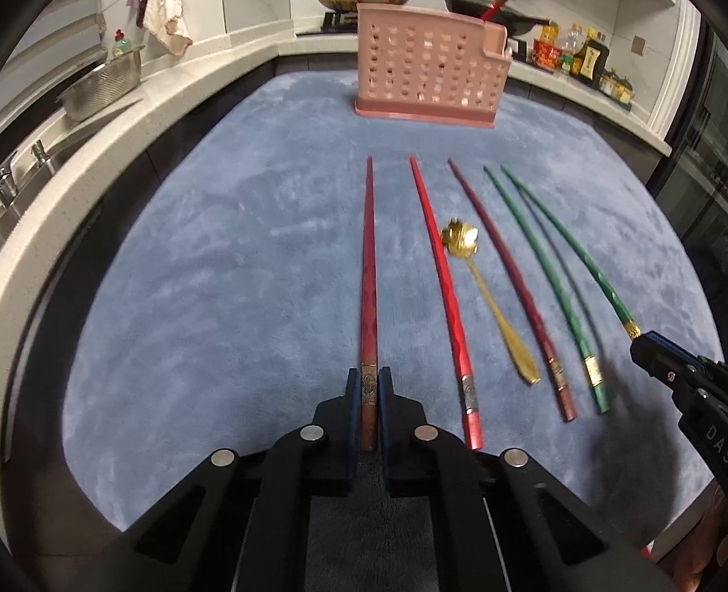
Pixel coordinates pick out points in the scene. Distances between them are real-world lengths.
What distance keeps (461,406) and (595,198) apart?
303mm

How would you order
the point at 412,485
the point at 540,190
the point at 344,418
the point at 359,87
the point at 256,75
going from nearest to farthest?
the point at 412,485, the point at 344,418, the point at 540,190, the point at 359,87, the point at 256,75

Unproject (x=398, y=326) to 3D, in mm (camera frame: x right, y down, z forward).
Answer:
(19, 17, 163)

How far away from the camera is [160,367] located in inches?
5.66

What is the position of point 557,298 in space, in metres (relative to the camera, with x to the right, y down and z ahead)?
(0.138, 0.001, 0.175)

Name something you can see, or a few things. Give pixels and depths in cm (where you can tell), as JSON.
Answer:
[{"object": "sink tap", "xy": [4, 175]}, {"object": "maroon chopstick", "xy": [522, 287], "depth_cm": 17.5}, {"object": "dark red chopstick", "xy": [369, 276], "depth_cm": 18.0}, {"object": "gold flower-headed spoon", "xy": [487, 296], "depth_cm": 17.5}, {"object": "metal colander", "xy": [102, 87]}, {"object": "pink perforated holder", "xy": [429, 72], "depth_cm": 25.6}]

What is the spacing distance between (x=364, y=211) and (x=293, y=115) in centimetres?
21.6

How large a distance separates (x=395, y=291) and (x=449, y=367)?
0.06m

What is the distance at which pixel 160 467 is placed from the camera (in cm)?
11.2

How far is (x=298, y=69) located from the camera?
58.6cm

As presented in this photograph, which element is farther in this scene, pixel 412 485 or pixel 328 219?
pixel 328 219

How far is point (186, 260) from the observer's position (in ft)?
0.61

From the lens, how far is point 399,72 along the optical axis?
0.851 feet

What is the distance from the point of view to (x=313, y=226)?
0.20 meters

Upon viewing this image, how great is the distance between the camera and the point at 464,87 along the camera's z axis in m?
0.27

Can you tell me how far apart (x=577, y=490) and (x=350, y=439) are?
148mm

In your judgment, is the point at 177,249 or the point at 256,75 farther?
the point at 256,75

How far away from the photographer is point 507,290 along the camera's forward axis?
17.8 cm
